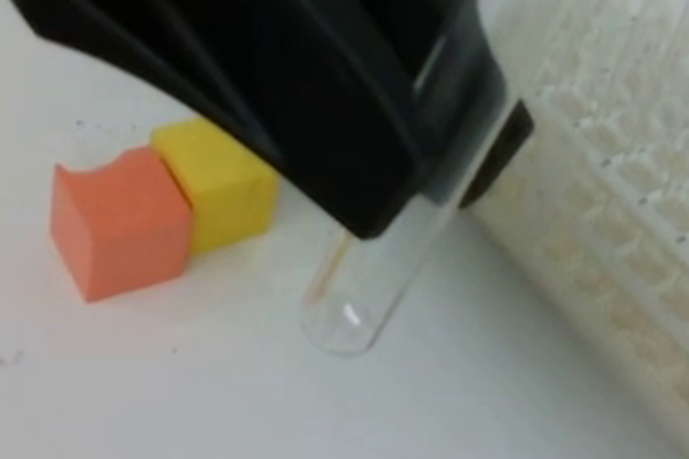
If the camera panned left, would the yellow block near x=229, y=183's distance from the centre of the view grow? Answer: no
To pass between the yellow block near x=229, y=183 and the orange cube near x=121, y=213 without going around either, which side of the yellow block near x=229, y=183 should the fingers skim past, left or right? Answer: left
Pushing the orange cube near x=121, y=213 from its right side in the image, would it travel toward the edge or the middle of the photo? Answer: the edge
